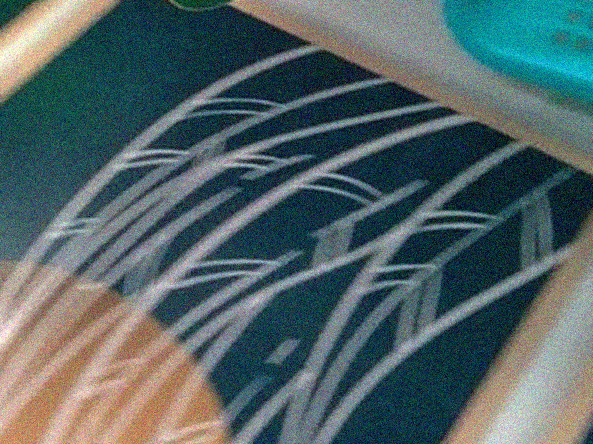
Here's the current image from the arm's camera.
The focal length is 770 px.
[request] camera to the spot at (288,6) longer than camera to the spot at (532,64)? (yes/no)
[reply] Yes
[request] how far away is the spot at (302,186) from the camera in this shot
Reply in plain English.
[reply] The spot at (302,186) sits about 40.5 centimetres away.
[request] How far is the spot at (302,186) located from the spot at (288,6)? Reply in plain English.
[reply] Roughly 13.7 centimetres.
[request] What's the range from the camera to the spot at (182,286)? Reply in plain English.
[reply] It's 37.1 centimetres away.
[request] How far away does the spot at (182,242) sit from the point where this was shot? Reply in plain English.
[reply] The depth is 38.5 centimetres.
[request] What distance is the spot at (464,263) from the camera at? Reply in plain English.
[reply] The camera is 38.1 centimetres from the spot at (464,263).
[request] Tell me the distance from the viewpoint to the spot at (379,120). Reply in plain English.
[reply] 42.9 centimetres, roughly.
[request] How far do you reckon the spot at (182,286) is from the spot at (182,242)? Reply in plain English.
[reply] It's about 2.6 centimetres.
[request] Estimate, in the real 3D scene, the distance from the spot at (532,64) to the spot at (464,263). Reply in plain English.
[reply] About 10.3 centimetres, straight-line.
